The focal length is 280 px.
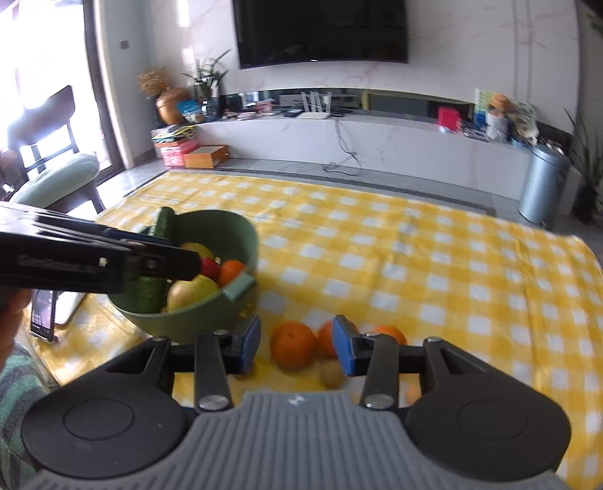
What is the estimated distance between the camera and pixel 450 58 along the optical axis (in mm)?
1214

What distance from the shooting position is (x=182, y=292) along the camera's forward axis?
0.926ft

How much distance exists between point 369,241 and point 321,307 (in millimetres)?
151

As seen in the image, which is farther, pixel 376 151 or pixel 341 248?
pixel 376 151

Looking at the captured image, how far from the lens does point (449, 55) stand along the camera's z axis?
1.202 metres

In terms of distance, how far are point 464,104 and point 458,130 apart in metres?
0.228

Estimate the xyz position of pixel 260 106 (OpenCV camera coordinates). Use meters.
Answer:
(-0.290, -1.147, 1.987)

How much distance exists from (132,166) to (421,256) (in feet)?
9.409

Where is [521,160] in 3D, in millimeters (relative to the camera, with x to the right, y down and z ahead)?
(1271, -530, 1164)

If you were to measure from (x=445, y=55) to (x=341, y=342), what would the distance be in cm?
186.9

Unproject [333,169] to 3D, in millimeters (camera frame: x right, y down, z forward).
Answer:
(227, -524, 1705)

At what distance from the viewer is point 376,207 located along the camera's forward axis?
0.510 meters

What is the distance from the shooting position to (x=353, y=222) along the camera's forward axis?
1.544 ft

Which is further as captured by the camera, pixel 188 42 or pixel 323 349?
pixel 188 42

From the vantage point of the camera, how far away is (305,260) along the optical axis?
0.405 m

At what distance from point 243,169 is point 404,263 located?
1674mm

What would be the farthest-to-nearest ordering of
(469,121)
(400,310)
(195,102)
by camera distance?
(195,102) → (469,121) → (400,310)

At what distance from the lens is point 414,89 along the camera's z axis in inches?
57.19

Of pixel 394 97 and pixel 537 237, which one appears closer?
pixel 537 237

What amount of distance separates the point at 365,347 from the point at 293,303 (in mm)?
245

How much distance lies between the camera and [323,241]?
1.438ft

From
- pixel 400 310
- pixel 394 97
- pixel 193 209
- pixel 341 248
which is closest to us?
pixel 400 310

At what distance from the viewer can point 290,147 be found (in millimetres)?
1818
